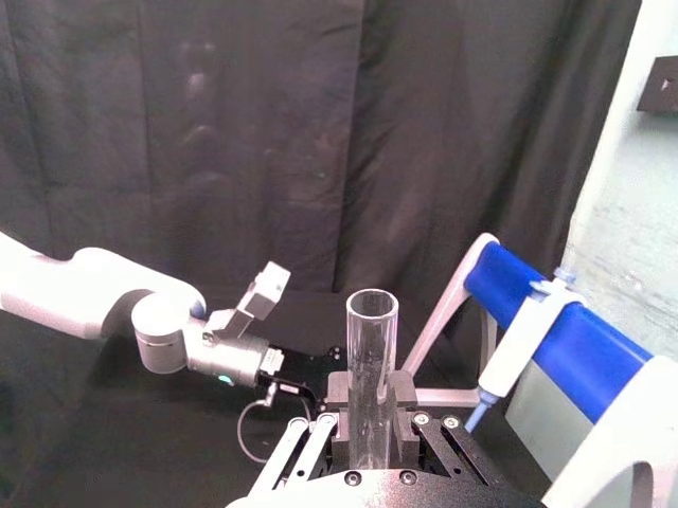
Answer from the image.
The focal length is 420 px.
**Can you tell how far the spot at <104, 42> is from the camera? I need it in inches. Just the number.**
28.1

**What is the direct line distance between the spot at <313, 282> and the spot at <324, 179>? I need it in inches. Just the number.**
9.1

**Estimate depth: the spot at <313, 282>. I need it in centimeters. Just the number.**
92.1

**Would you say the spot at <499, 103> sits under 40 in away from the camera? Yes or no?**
Yes.

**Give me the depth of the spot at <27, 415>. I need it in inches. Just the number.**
38.3

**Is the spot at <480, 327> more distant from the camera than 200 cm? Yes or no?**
No.

